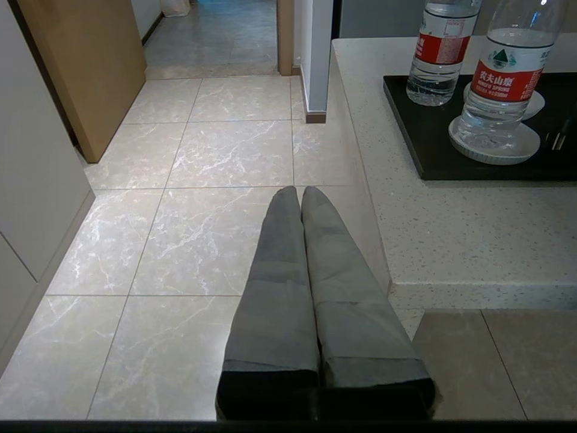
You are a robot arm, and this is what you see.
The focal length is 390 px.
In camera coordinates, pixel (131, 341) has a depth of 1.23 metres.
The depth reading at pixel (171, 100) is 2.60 metres.
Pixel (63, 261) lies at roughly 1.48 metres from the camera.
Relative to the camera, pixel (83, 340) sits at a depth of 1.23 metres.
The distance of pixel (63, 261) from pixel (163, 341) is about 0.58 metres.
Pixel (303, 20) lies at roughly 2.24 metres from the camera.
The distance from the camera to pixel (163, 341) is 1.24 metres.
